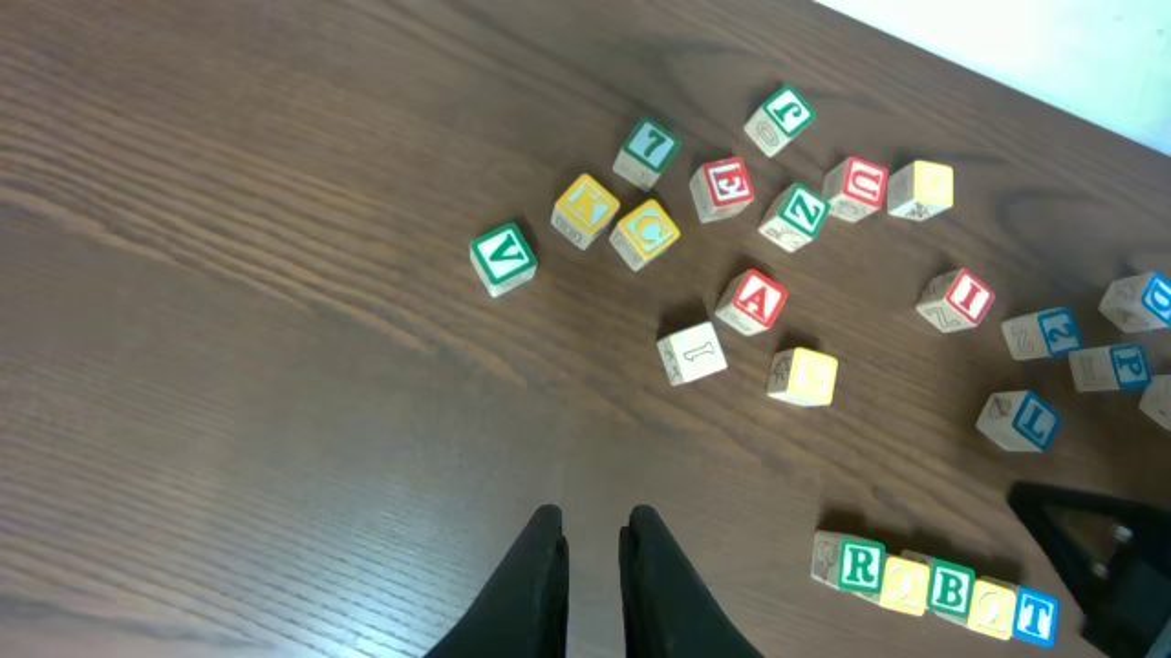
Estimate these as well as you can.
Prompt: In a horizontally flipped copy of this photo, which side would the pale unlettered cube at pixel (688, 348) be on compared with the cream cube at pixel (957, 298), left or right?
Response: Right.

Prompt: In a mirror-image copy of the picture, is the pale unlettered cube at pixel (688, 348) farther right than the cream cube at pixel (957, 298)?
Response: Yes.

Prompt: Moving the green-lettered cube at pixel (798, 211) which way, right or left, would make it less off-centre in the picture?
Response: Left.

